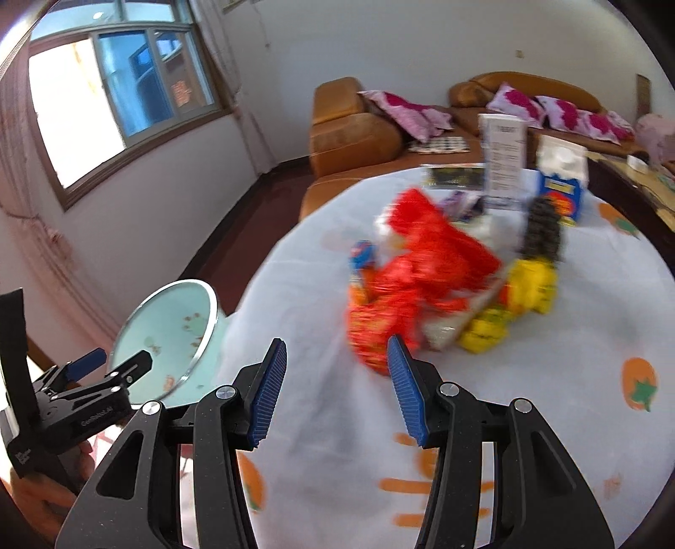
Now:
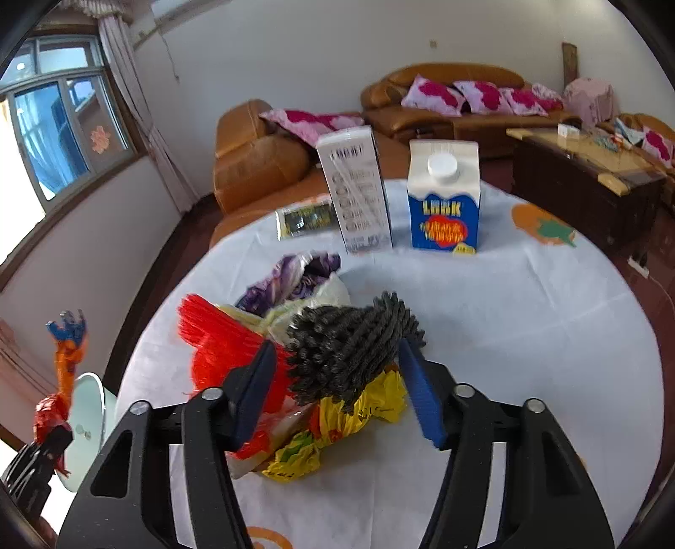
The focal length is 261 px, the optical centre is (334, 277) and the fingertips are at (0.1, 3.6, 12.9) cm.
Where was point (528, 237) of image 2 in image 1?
[609, 225]
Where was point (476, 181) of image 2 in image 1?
[583, 172]
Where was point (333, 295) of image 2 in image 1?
[495, 226]
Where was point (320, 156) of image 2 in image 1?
[489, 128]
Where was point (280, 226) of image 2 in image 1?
[428, 176]
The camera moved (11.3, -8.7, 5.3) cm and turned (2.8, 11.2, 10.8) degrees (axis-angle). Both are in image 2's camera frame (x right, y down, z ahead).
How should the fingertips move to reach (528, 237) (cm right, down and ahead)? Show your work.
In image 1: (609, 225)
Lens distortion: too large to triangulate
Depth ≈ 22.8 cm
Right of the camera ≈ 21.6 cm
Down from the camera ≈ -4.3 cm
From the fingertips = (right, down, depth) - fingertips = (21.6, -4.3, 22.8) - (0.1, 3.6, 12.9) = (21.5, -7.9, 9.9) cm
Between the fingers? no
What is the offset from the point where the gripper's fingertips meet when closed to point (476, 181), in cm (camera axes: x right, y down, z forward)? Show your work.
In image 1: (583, 172)
Lens distortion: too large to triangulate
Depth ≈ 20.2 cm
Right of the camera ≈ 13.0 cm
Down from the camera ≈ -8.8 cm
From the fingertips = (right, down, depth) - fingertips = (13.0, -8.8, 20.2) - (0.1, 3.6, 12.9) = (12.9, -12.4, 7.3) cm
Between the fingers? no
